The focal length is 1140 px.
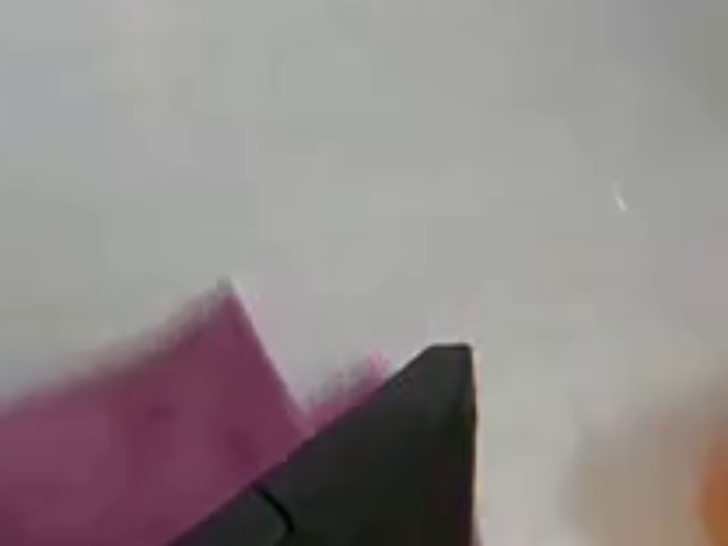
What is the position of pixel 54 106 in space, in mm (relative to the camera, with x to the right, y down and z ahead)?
(-72, -40, 282)

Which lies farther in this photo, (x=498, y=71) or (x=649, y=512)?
(x=498, y=71)

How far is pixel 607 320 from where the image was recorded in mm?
310

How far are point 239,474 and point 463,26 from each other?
17.0 centimetres

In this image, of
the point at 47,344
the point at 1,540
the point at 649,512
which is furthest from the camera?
the point at 649,512

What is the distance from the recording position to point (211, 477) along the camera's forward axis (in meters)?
0.210

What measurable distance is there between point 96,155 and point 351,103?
0.068 metres

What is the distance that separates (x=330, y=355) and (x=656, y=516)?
9.5 centimetres

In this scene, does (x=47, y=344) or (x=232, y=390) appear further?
(x=47, y=344)

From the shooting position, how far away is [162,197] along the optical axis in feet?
0.928

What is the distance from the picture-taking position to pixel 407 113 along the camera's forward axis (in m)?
0.313

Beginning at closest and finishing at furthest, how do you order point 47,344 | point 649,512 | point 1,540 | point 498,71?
point 1,540 → point 47,344 → point 649,512 → point 498,71

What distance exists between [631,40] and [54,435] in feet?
0.733

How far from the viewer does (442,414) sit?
88 millimetres

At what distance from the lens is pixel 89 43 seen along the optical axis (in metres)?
0.292

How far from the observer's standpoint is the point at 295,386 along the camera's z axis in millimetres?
276

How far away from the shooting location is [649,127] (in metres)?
0.341

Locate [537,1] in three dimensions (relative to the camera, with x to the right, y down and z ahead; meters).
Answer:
(0.054, -0.084, 0.344)

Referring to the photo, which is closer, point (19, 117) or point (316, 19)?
point (19, 117)

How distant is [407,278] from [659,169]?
94 millimetres

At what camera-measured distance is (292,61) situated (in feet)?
1.011

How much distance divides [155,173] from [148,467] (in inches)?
3.82

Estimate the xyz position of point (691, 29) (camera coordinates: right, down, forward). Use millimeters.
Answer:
(109, -81, 362)
